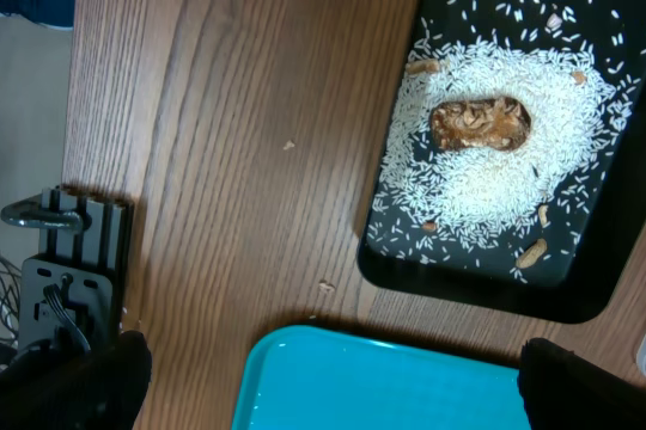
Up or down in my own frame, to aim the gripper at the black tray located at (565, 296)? down
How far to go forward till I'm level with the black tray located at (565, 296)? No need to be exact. approximately 18 cm
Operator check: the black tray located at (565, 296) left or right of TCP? right
